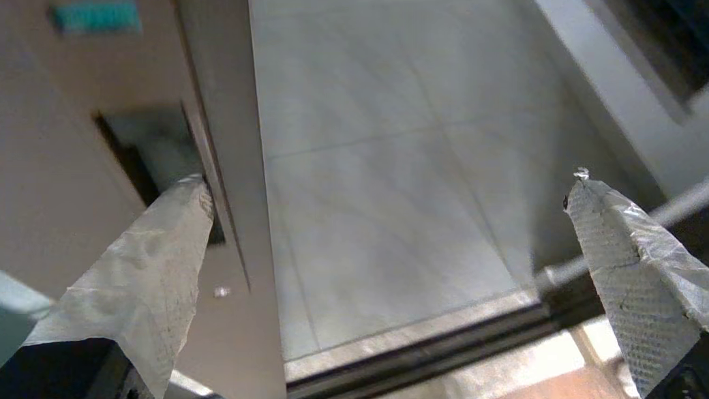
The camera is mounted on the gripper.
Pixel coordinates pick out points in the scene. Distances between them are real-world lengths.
(1) Measure the straight-line distance from the spot at pixel (x=685, y=69) to the spot at pixel (x=268, y=46).
Solution: approximately 4.3 feet
(2) Measure the straight-line distance from the spot at pixel (x=384, y=333) to the spot at pixel (x=559, y=359).
Solution: approximately 1.6 feet
(3) Measure the straight-line distance from the spot at pixel (x=421, y=352) to the spot at pixel (x=468, y=217).
Solution: approximately 1.4 feet
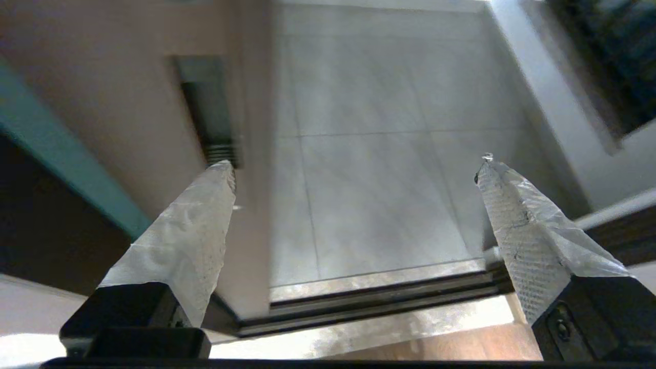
(4) Measure the straight-line distance from the spot at pixel (x=479, y=208) to the spot at pixel (x=339, y=349).
Solution: approximately 2.6 feet
(5) Measure the straight-line distance from the spot at pixel (x=444, y=170) to the spot at pixel (x=448, y=135).
Solution: approximately 0.6 feet
(6) Measure the straight-line distance from the spot at pixel (x=392, y=134) to the spot at pixel (x=416, y=24).
Solution: approximately 2.4 feet
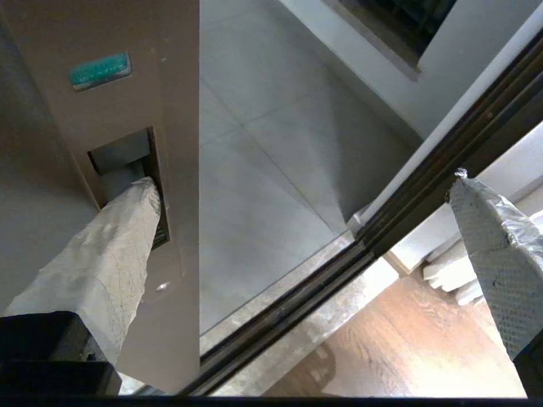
(7) Measure the straight-line distance from the spot at pixel (x=324, y=171) to the spot at pixel (x=237, y=31).
Solution: approximately 2.7 feet
(8) Measure the straight-line distance from the spot at pixel (x=216, y=147) to the spot at pixel (x=532, y=138).
Solution: approximately 3.3 feet
(9) Measure the straight-line distance from the spot at pixel (x=311, y=86) to the spot at pixel (x=281, y=284).
Solution: approximately 3.0 feet
